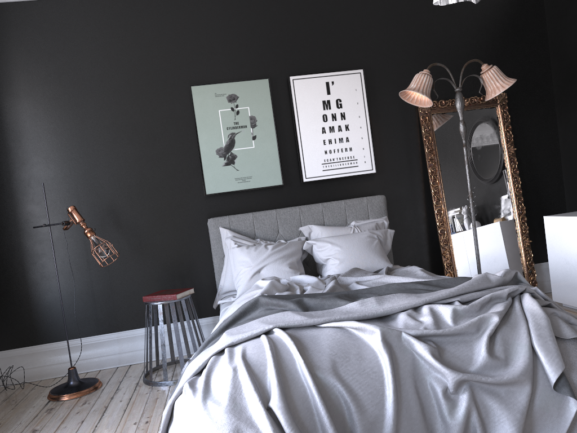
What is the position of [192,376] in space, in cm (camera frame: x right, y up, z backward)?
(-50, -79, -262)

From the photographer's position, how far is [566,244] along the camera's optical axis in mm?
4589

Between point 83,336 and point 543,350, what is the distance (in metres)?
4.02

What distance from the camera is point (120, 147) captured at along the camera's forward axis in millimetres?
4791

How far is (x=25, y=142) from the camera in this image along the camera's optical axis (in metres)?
4.67

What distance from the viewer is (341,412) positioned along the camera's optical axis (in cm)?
225

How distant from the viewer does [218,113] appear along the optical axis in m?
4.86

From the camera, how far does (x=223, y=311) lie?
393 cm

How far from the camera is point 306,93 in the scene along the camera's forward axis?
498 centimetres

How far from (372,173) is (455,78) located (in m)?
1.37

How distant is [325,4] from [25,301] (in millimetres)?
4116

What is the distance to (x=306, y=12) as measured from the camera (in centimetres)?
501

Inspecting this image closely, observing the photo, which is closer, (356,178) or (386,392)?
(386,392)

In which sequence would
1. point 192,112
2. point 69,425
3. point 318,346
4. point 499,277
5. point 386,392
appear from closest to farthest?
point 386,392 < point 318,346 < point 499,277 < point 69,425 < point 192,112

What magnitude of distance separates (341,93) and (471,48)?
151cm

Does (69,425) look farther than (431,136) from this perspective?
No

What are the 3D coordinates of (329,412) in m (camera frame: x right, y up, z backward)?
(0.19, -0.83, -2.24)

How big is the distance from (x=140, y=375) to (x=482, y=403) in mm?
3129

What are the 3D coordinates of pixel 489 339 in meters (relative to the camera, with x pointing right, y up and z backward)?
(0.97, -0.54, -2.41)

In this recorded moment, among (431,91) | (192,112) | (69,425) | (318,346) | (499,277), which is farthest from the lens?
(431,91)

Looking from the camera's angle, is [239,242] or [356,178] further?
[356,178]

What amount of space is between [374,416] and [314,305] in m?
0.81

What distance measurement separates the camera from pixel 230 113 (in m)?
4.88
